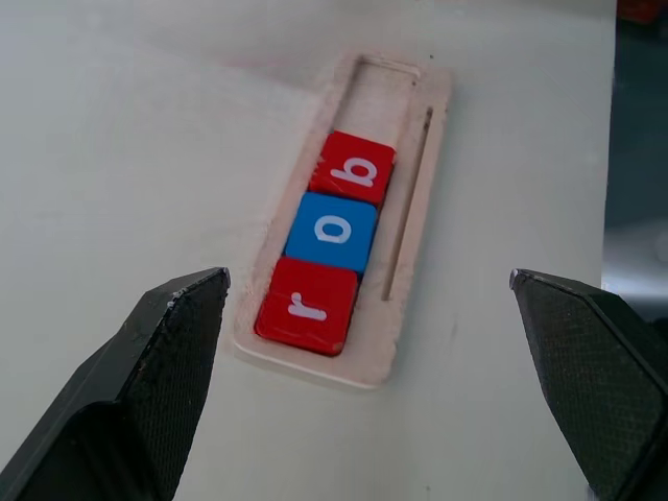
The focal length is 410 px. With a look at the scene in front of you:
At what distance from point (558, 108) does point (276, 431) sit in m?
0.209

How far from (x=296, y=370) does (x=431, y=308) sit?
0.184 ft

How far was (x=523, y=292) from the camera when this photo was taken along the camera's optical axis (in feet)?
0.316

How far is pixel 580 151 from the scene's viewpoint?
0.201m

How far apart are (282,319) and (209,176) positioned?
78 mm

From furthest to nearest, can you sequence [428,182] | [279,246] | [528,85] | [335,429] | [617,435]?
[528,85] > [428,182] > [279,246] > [335,429] > [617,435]

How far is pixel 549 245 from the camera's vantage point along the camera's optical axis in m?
0.174

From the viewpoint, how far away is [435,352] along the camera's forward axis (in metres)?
0.150

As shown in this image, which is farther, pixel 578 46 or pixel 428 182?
pixel 578 46

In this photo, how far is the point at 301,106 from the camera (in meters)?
0.204

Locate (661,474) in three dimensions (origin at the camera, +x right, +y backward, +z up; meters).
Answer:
(0.046, -0.057, -0.031)

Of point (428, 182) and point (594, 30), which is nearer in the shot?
point (428, 182)

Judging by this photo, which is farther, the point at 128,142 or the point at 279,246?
the point at 128,142

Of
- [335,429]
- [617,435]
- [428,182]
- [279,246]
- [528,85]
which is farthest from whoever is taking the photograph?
[528,85]

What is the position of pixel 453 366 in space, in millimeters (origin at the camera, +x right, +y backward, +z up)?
(44, -148, -42)

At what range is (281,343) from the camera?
144 mm

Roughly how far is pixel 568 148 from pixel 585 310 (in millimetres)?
158

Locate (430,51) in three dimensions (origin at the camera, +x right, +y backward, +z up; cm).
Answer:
(5.5, -22.8, 11.2)

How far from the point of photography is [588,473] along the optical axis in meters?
0.072

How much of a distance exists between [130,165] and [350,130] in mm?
101

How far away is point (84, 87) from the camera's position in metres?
0.202

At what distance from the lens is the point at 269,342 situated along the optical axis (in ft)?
0.471

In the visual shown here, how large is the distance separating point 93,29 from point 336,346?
0.714 feet
